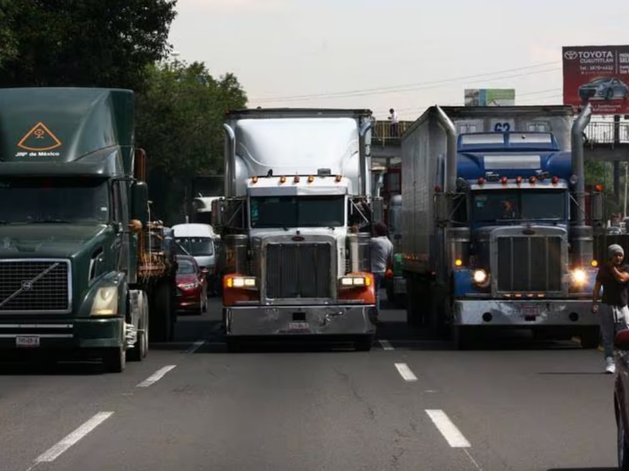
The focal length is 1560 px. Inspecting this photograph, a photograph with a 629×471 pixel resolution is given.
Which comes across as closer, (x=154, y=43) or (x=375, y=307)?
(x=375, y=307)

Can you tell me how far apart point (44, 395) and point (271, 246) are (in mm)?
7515

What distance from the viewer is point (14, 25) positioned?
147ft

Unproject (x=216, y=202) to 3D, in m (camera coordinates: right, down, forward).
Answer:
(-1.62, -0.54, 25.77)

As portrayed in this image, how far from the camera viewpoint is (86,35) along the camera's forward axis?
152 ft

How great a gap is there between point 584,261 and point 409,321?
28.9 feet

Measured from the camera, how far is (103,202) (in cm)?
2224

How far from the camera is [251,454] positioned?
41.7 ft

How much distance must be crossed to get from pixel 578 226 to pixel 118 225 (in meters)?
8.27

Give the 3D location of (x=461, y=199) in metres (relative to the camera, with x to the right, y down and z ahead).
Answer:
(2.52, -0.62, 26.84)

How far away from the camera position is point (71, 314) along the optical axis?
21.0 meters

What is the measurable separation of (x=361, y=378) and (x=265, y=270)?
5.02 m

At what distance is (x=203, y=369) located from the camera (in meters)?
22.3

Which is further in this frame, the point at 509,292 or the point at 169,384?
the point at 509,292

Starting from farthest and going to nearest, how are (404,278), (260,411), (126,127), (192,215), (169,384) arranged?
(192,215) > (404,278) > (126,127) > (169,384) > (260,411)

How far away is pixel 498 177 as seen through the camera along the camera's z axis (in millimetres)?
26888

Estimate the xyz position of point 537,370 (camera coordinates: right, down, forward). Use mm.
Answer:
(3099, 1888, 21719)

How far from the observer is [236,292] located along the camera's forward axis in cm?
2520

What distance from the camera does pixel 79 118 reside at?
22.6 meters

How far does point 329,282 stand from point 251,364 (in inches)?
103

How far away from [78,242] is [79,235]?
0.93 feet

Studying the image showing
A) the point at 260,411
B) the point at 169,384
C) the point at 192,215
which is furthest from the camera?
the point at 192,215

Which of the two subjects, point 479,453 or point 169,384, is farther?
point 169,384
